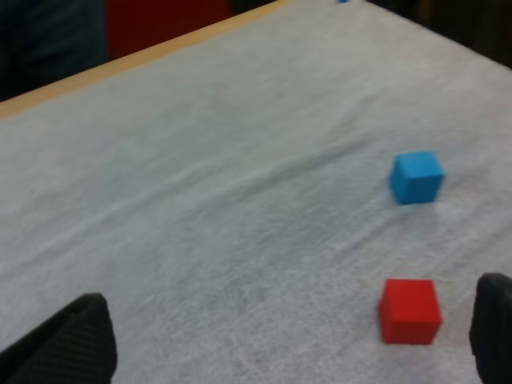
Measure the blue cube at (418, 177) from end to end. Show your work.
Actual span ≈ 5.8 cm
Edges: (389, 180), (444, 175)
Span in the image = √((444 − 389)² + (180 − 175)²) = 55 px
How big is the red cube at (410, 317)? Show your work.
Actual span ≈ 5.1 cm
Edges: (410, 280), (410, 344)
Span in the image = 344 − 280 = 64 px
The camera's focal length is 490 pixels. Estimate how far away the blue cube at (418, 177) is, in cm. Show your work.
Distance = focal length × actual span / span in the image = 490 × 5.8 / 55 = 51.7 cm
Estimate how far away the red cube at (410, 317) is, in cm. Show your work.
Distance = focal length × actual span / span in the image = 490 × 5.1 / 64 = 39.0 cm
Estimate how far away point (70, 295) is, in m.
0.436
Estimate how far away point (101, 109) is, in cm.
65.4
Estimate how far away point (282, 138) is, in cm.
61.2
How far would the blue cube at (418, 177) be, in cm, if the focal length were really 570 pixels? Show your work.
Distance = focal length × actual span / span in the image = 570 × 5.8 / 55 = 60.1 cm
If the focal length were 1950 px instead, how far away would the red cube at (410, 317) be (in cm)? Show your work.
Distance = focal length × actual span / span in the image = 1950 × 5.1 / 64 = 155.4 cm
